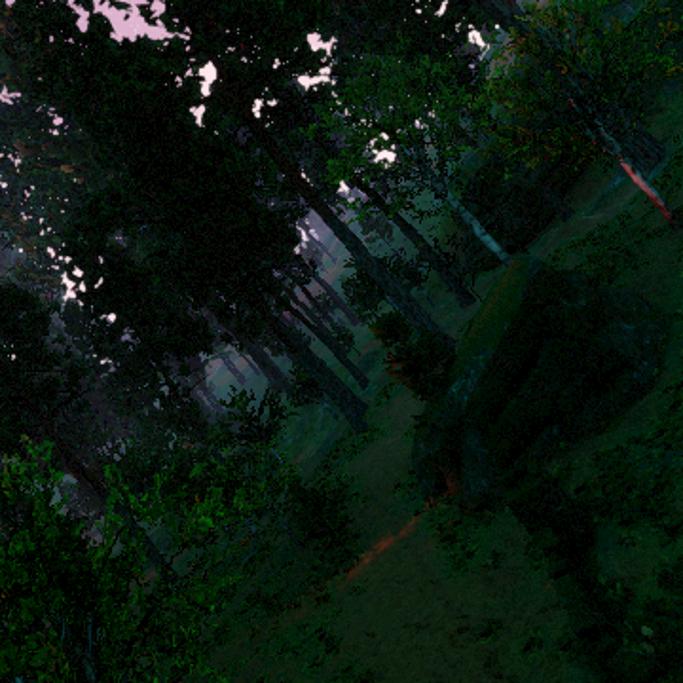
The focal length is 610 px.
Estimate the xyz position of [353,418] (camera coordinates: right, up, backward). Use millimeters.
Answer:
(522, -4464, -36699)

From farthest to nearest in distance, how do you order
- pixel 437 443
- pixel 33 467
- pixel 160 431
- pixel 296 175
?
pixel 160 431 > pixel 296 175 > pixel 437 443 > pixel 33 467

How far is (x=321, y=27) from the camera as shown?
3603cm

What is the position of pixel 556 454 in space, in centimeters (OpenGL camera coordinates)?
(658, -346, -2022)

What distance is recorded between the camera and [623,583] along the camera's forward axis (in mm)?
13920

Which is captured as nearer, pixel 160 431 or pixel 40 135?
pixel 160 431

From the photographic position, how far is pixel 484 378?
20.2 meters

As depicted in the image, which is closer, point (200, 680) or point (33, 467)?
point (33, 467)

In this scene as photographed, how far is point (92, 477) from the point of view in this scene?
132 ft

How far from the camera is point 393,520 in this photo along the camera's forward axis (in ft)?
80.3

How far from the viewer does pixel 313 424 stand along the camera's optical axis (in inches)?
2199

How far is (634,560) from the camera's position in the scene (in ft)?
47.1

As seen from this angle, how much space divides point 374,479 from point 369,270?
41.4 ft

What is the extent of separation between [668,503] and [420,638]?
23.5 ft

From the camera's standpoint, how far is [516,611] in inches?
642

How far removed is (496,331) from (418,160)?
19646mm

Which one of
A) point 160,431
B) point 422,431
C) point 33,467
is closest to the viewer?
point 33,467

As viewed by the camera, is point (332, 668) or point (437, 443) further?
point (437, 443)

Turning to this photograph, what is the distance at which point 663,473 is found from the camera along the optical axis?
16.3 meters

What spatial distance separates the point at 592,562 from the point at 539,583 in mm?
1950

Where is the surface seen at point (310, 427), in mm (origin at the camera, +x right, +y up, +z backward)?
(-3142, -7730, -55926)

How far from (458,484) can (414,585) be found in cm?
413

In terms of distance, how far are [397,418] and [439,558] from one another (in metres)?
14.6
